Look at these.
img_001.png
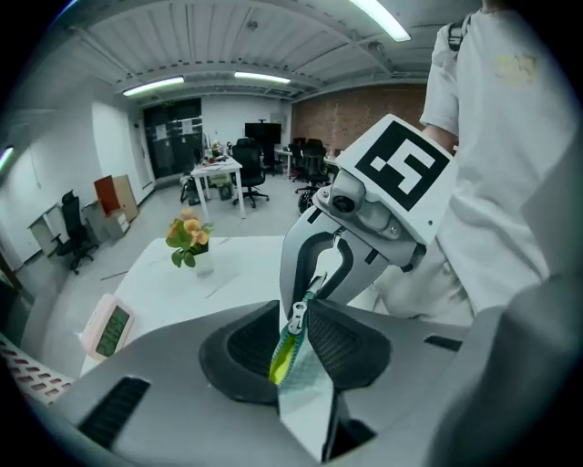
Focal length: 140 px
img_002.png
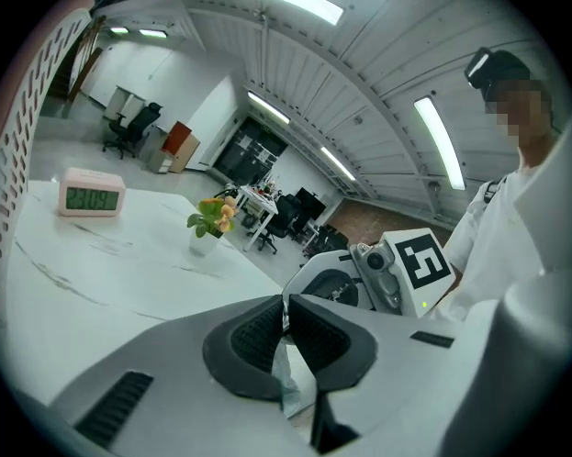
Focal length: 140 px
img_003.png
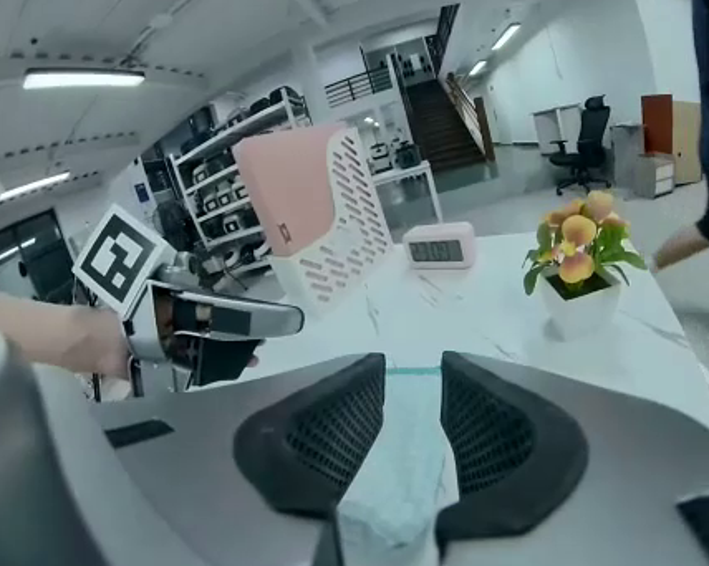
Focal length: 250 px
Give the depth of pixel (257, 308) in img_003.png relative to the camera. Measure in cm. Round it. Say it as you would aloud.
Twenty-two centimetres.
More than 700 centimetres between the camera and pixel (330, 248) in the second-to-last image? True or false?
False.
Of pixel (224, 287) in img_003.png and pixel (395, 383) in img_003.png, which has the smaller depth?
Pixel (395, 383) in img_003.png.
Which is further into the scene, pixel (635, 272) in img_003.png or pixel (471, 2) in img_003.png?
Pixel (471, 2) in img_003.png.
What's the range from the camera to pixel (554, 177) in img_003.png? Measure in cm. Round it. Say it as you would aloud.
Two hundred forty-three centimetres.
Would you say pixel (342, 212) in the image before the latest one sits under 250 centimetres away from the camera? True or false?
False.
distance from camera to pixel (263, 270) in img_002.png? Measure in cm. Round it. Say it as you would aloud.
One hundred eighty-eight centimetres.
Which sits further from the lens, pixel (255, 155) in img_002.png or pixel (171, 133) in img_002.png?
Pixel (255, 155) in img_002.png.
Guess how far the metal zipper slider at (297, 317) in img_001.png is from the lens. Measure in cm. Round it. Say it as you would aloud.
Twelve centimetres.
